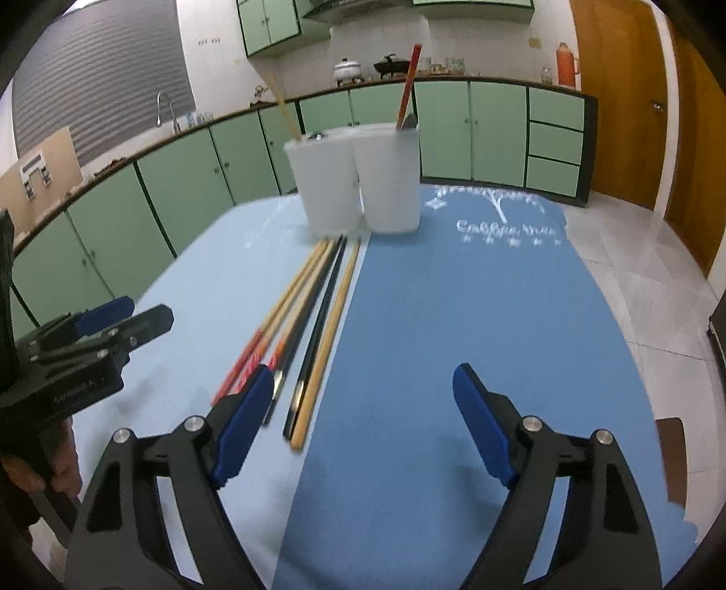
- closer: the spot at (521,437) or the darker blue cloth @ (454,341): The spot at (521,437)
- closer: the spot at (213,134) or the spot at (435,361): The spot at (435,361)
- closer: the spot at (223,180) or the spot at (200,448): The spot at (200,448)
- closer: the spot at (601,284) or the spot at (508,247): The spot at (508,247)
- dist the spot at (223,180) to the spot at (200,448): 67.5in
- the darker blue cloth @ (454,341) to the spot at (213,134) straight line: 66.6in
